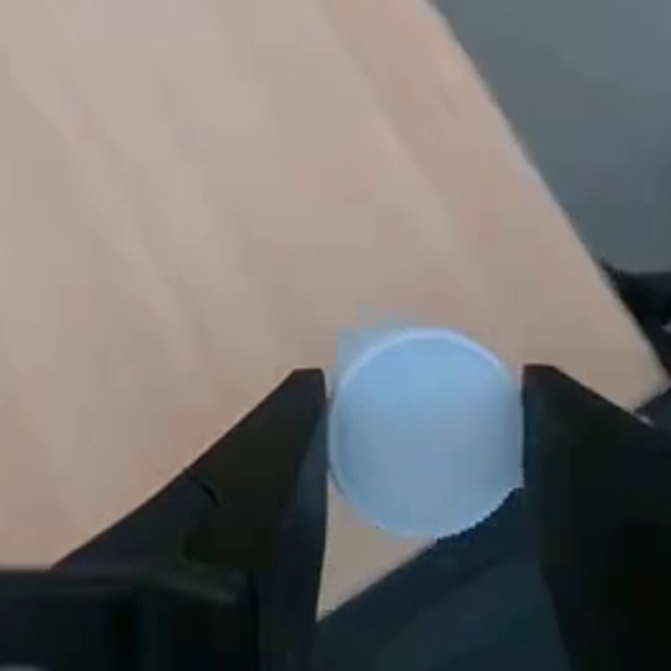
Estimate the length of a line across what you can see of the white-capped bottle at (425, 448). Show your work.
Physical size ≈ 2.6 cm
Edge pixels: (425, 326), (425, 540)
Size in pixels = 540 − 326 = 214 px
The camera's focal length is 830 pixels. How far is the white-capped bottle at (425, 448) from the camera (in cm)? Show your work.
Depth = focal length × physical size / size in pixels = 830 × 2.6 / 214 = 10.1 cm
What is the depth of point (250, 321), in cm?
17.6
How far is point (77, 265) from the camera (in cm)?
17.4
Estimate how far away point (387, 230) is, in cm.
17.9
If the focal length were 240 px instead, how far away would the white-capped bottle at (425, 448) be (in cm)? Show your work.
Depth = focal length × physical size / size in pixels = 240 × 2.6 / 214 = 2.9 cm
